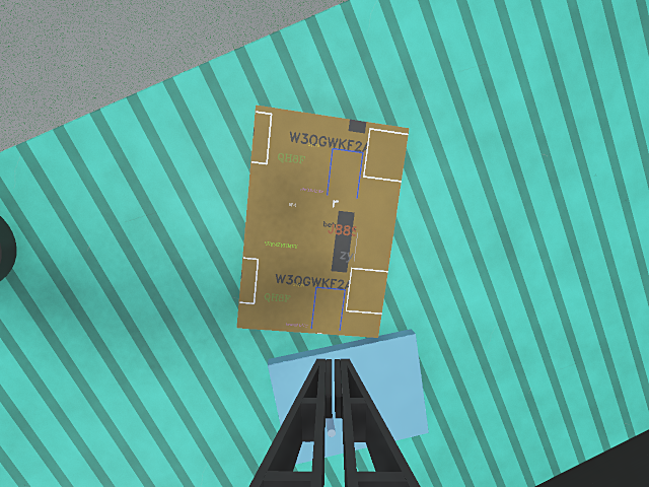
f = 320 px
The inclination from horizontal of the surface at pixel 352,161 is 0°.
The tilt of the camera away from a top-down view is 10°.
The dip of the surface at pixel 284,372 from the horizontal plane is 0°.
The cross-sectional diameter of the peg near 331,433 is 0.3 inches.
